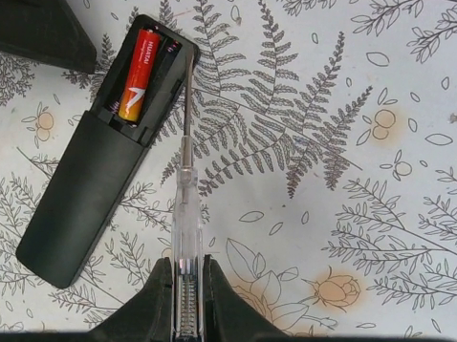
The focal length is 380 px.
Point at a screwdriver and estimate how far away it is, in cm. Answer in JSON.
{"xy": [186, 214], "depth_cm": 14.5}
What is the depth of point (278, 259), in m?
0.190
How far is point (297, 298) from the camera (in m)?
0.190
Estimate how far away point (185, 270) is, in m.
0.131
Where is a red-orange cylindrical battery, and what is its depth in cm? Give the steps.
Location: (148, 40)
Endpoints: (127, 120), (150, 31)
Span in the image = sqrt((150 - 127)^2 + (120 - 31)^2) = 92 px
True span: about 4.4 cm
Depth = focal length * true span / span in the image = 380 * 4.4 / 92 = 18.2 cm
